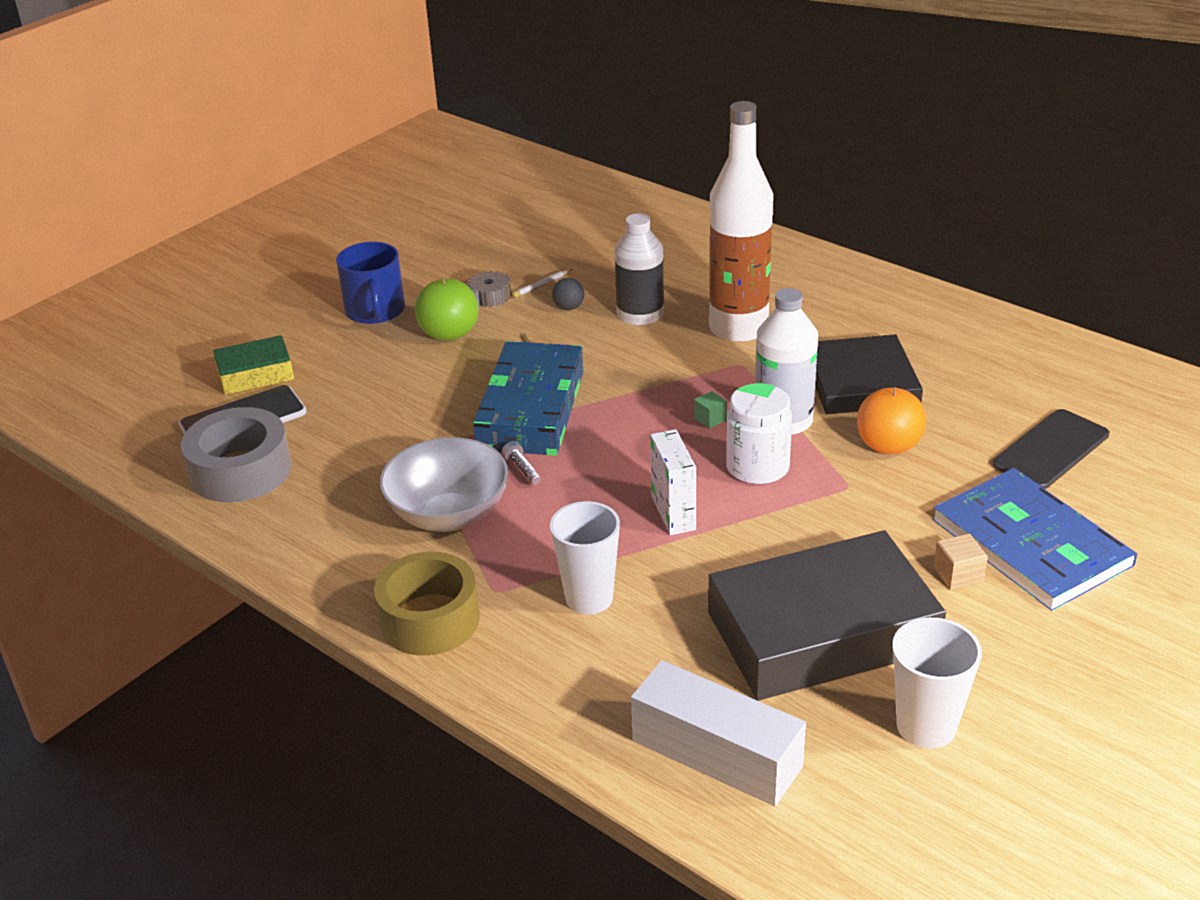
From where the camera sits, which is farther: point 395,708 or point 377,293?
point 395,708

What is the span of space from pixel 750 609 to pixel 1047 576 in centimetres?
31.5

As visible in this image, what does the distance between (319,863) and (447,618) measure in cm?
84.6

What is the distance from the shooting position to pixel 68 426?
5.877ft

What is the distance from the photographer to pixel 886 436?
5.399 ft

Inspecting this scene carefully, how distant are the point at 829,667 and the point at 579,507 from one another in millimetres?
291

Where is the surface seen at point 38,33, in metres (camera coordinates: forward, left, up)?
(1.882, 0.711, 0.528)

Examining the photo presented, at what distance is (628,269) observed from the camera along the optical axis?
73.89 inches

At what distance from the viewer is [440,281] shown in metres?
1.886

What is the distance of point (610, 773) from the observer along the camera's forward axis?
133.1cm

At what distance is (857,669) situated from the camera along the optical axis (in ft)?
4.631

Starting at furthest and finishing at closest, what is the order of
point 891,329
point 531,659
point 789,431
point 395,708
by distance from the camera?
1. point 395,708
2. point 891,329
3. point 789,431
4. point 531,659

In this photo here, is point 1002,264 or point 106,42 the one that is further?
point 1002,264

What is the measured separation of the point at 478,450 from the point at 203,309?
0.559 m

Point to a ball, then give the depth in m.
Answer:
(568, 294), 1.929 m

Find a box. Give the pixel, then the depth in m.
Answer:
(818, 612), 1.408 m

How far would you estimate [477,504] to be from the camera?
5.362 ft

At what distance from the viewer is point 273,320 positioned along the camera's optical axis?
196.6 centimetres

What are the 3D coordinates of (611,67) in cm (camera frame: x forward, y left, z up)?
(434.6, -3.4, 111.9)
